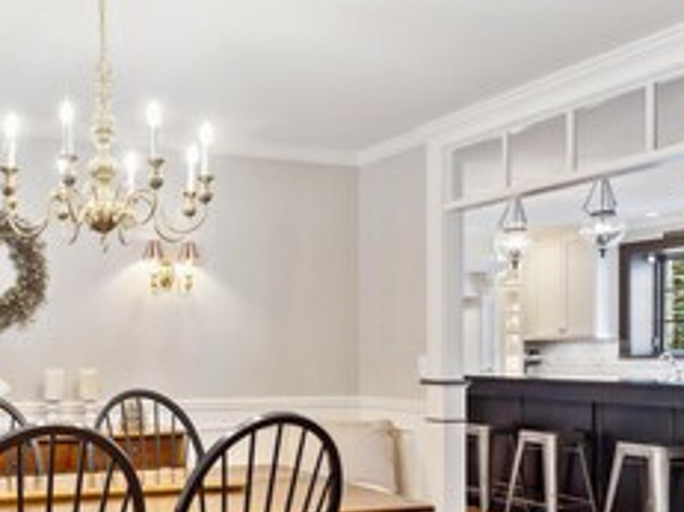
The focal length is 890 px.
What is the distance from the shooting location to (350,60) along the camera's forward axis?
4109mm

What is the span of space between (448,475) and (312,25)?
2.61 metres

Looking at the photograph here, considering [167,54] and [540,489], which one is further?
[540,489]

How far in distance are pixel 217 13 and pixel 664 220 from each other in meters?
5.98

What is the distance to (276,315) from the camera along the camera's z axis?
18.2 feet

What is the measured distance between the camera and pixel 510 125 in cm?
479

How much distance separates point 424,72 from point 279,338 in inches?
75.7

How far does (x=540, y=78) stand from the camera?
4541mm

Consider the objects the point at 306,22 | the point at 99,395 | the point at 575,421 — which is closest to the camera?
the point at 306,22

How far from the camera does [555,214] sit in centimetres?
837

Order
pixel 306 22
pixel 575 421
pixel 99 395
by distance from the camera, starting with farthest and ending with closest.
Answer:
pixel 575 421
pixel 99 395
pixel 306 22

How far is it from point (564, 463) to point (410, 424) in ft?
5.36

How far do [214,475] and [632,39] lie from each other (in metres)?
2.46

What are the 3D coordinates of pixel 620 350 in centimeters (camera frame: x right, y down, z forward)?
(244, 92, 884)

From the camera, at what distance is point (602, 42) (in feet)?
13.5

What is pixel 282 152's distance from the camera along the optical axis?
5.59 m

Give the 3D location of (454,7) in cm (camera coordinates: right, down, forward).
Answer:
(37, -90, 360)

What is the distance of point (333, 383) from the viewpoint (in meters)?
5.72

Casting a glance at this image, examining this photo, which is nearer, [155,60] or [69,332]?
[155,60]

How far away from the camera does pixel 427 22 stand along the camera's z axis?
3727 mm

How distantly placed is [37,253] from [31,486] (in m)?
2.24

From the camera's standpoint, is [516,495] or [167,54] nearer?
[167,54]

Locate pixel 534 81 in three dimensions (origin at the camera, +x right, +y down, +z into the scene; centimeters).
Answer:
(84, -79, 458)
